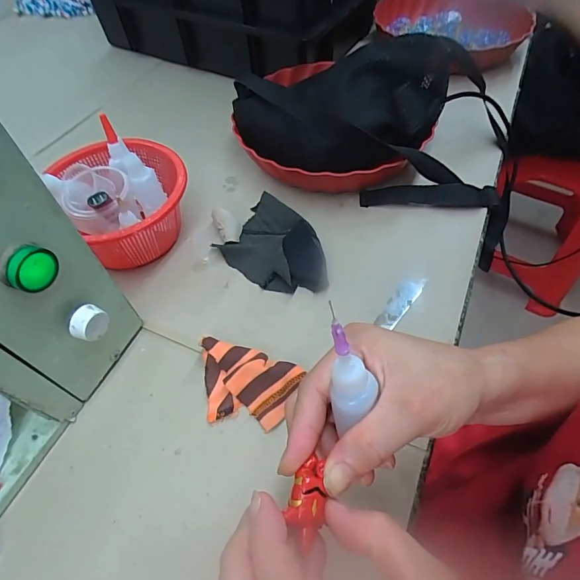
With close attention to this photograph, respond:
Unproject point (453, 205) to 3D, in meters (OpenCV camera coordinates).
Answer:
(0.186, -0.096, 0.446)

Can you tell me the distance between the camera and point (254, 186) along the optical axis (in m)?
0.471

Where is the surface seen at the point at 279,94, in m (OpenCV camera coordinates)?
(-0.012, -0.221, 0.442)

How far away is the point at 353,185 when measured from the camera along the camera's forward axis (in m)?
0.436

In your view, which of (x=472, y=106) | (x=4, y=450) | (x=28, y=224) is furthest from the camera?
(x=472, y=106)

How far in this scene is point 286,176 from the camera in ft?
1.448

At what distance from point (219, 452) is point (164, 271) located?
0.198 meters

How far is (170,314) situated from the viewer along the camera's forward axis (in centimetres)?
38.1

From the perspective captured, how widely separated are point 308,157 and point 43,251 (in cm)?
30.2

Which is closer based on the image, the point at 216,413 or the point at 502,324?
the point at 216,413

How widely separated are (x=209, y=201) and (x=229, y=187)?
0.110 ft

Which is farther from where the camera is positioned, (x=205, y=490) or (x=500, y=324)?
(x=500, y=324)

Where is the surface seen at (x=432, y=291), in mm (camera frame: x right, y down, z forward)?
(140, 2, 383)

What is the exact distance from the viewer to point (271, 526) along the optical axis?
6.15 inches

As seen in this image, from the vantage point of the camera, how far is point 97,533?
27.7 cm

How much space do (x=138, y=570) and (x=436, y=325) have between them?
303 millimetres

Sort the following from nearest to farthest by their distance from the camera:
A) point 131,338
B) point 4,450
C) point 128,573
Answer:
1. point 128,573
2. point 4,450
3. point 131,338

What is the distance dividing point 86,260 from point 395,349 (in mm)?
224

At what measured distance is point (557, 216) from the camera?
1.443 m

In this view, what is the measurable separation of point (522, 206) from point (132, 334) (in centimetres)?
152.5

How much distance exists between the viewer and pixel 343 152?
440mm

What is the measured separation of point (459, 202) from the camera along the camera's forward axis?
0.446 meters

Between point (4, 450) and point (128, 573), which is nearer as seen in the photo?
point (128, 573)
